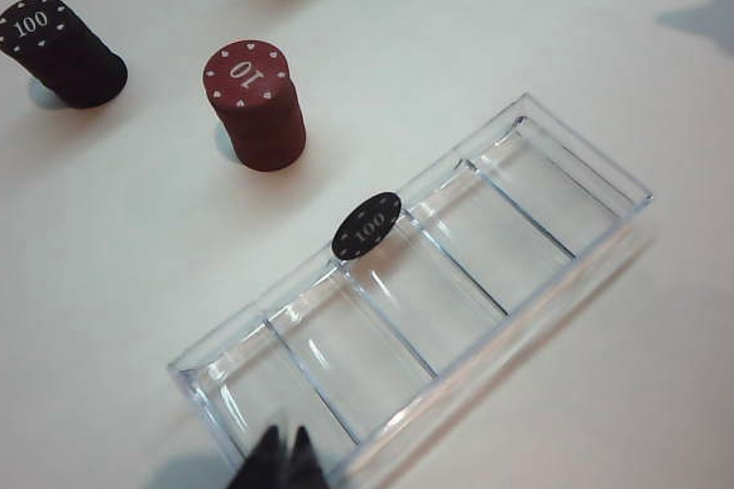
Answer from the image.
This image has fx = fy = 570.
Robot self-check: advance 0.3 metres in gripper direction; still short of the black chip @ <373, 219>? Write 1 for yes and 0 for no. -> 0
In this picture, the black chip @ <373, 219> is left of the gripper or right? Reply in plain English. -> right
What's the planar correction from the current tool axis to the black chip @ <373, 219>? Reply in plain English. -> You'd move 0.022 metres to the right and 0.042 metres down.
